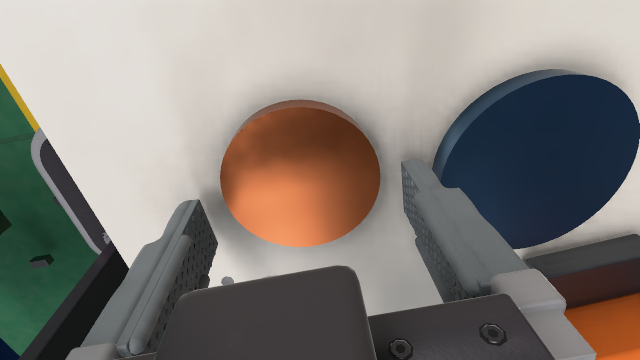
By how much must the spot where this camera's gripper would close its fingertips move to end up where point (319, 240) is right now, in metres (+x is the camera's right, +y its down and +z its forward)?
(0.007, 0.020, 0.015)

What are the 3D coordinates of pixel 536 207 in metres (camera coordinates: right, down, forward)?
(0.113, 0.014, 0.170)

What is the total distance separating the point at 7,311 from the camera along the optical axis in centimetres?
134.6

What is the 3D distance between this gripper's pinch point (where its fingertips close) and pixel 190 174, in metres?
0.059

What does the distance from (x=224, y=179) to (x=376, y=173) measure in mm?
71

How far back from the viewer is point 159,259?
11.6cm

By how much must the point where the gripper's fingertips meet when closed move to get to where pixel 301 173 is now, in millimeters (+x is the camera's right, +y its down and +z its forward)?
(-1, -15, -5)

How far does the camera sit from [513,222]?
17.4cm

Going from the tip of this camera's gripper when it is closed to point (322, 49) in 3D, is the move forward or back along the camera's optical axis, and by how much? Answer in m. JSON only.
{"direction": "back", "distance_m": 0.020}

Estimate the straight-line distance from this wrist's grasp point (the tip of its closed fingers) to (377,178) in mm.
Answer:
37

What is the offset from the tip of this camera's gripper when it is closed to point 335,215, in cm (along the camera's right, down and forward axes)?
(1.5, 0.6, 0.8)

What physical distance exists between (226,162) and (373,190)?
0.071 meters

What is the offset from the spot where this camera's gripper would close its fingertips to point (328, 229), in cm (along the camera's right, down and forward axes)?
(1.2, 1.4, 1.2)

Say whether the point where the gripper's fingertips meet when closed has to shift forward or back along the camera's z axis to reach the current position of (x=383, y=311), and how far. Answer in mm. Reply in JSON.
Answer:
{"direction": "forward", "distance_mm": 63}

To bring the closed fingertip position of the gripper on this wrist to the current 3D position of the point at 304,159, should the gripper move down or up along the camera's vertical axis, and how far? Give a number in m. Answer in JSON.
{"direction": "up", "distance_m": 0.021}

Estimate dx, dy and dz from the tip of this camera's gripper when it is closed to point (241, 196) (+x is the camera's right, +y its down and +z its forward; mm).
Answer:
(-30, -4, -1)

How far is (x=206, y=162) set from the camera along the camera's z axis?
0.525ft

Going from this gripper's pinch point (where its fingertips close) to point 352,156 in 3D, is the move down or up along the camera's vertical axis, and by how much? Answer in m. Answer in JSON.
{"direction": "up", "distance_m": 0.023}

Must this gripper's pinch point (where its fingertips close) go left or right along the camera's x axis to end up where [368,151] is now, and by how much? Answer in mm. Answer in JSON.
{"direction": "right", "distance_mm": 30}

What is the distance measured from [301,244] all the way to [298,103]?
0.074 m
